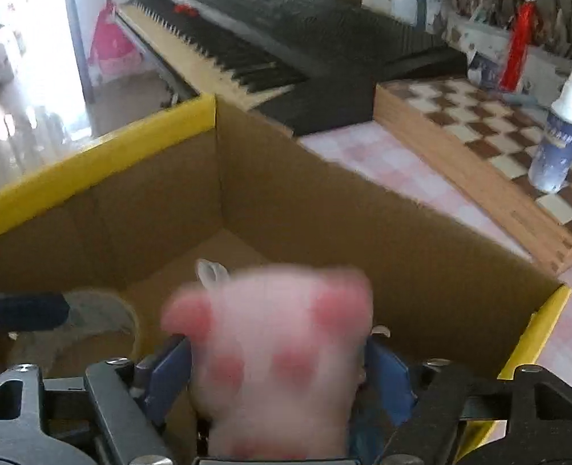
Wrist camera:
How long would a straight line from the open cardboard box at (62, 169) to the pink plush toy at (279, 335) be? Use inches. Tell me briefly.

I get 6.5 inches.

How far is the pink plush toy at (279, 335) from me, looking through this camera? Use inches. Tell me briefly.

Its depth is about 4.5 inches.

how much further is the surface at (311, 28) than the surface at (48, 272) from the cam
Use inches. Tell me briefly.

The surface at (311, 28) is 14.9 inches farther back.

The open cardboard box at (62, 169) — depth? Use inches. Tell me briefly.

8.2 inches.

Which is farther away in this picture, the surface at (200, 340) or the surface at (15, 167)? Tell me briefly.

The surface at (15, 167), by depth.

Which is the more distant of the surface at (435, 113) and the surface at (496, 267)? Tell me briefly.

The surface at (435, 113) lies farther out.

Where along the depth axis is the surface at (517, 276), counting from the camera? Use inches. Tell me briefly.

Approximately 6.2 inches.

